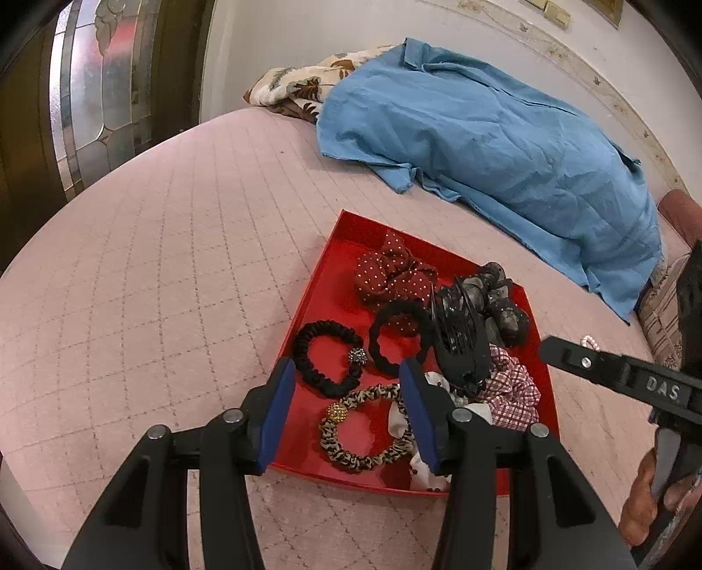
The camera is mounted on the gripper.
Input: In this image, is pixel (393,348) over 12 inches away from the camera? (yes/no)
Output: no
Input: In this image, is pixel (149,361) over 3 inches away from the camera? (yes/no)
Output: yes
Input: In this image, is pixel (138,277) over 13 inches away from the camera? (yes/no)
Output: no
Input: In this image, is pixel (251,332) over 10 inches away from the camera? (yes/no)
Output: no
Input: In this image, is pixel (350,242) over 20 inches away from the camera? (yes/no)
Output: no
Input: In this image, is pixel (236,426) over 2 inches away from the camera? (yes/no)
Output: yes
